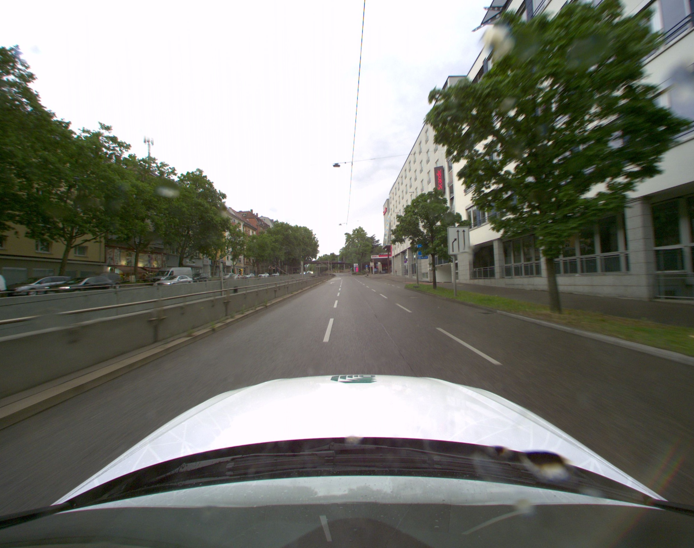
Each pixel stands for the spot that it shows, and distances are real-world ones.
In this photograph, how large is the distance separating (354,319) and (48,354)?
6608mm

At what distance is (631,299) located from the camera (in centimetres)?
1074

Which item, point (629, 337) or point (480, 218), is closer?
point (629, 337)

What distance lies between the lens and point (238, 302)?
33.8 ft

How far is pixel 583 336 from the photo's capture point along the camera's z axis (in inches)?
239

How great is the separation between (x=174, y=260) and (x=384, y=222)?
5082 centimetres

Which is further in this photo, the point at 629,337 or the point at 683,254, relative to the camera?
the point at 683,254

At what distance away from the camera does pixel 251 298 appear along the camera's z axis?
1188 centimetres

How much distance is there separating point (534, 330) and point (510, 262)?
1830 centimetres

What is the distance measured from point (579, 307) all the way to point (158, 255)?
57.2 metres

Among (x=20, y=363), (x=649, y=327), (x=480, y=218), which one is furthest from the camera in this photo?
(x=480, y=218)

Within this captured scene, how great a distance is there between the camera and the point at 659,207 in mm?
13153

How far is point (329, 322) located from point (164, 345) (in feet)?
13.8

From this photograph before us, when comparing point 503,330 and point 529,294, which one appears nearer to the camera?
point 503,330

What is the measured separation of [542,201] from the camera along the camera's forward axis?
8.53 m

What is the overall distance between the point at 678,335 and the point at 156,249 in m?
59.1

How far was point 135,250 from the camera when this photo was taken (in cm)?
3771

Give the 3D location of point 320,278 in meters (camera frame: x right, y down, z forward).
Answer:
(-4.39, 0.78, 45.68)

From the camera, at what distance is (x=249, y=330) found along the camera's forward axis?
24.1 feet

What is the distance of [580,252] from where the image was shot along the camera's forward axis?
15803 mm

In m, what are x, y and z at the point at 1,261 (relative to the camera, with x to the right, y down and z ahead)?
(-34.22, -1.25, 27.37)

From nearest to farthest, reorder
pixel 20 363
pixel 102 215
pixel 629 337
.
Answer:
pixel 20 363 → pixel 629 337 → pixel 102 215

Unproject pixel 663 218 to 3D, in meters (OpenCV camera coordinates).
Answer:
(17.43, -3.01, 14.80)
